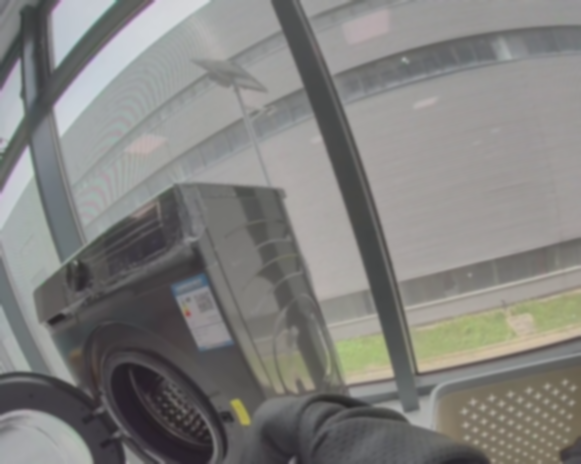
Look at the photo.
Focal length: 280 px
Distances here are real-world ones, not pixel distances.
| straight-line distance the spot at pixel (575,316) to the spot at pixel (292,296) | 104.1cm |
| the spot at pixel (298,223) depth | 98.5cm |
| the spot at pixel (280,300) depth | 53.6cm |
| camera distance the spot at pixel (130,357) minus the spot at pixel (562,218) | -23.1cm |
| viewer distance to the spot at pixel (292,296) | 60.0cm |
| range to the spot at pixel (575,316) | 69.5cm |
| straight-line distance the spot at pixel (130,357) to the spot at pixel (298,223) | 66.6cm |
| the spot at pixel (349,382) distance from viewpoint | 99.1cm |
